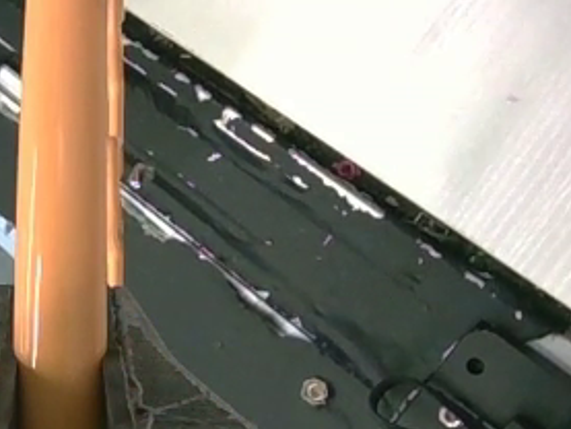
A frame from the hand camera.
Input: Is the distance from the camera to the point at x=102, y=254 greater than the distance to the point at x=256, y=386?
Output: No
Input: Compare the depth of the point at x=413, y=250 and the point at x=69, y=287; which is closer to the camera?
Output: The point at x=69, y=287
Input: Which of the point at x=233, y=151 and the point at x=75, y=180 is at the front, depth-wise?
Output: The point at x=75, y=180
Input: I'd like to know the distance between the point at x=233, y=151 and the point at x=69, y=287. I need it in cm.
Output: 29.2 centimetres
